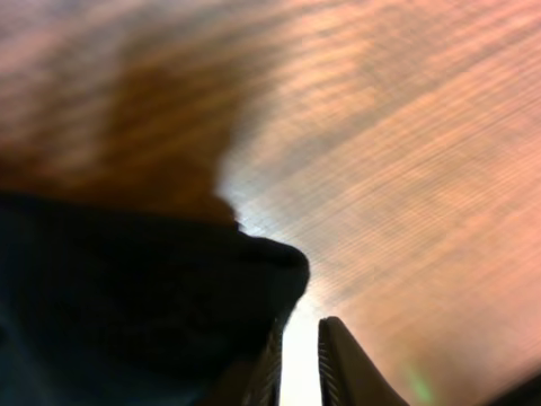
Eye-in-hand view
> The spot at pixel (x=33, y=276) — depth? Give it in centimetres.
13.7cm.
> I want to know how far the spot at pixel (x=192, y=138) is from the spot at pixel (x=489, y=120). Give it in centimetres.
14.3cm.
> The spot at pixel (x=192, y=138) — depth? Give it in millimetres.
143mm.
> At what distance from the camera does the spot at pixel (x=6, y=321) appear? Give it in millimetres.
141mm.
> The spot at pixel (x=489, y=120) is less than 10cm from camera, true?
No.
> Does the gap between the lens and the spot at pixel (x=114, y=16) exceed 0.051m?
Yes.
